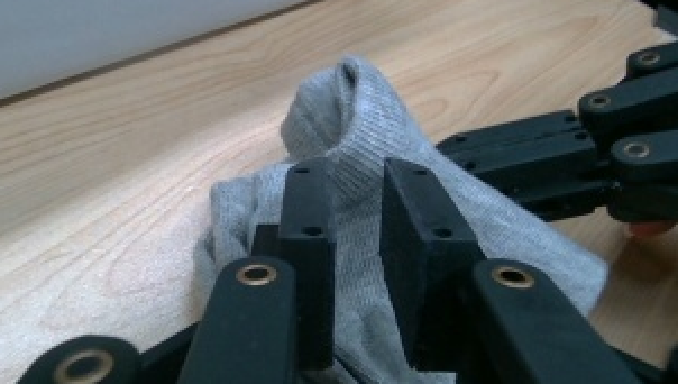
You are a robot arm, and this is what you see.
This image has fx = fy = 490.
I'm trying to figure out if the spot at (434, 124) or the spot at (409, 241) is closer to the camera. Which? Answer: the spot at (409, 241)
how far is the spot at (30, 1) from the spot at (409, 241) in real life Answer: 11.7 centimeters
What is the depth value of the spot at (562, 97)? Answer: 25.0 centimeters
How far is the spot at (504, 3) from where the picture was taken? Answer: 30.6 centimeters
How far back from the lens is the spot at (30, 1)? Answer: 12.1 centimeters
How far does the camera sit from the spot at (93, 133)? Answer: 14.4 centimeters
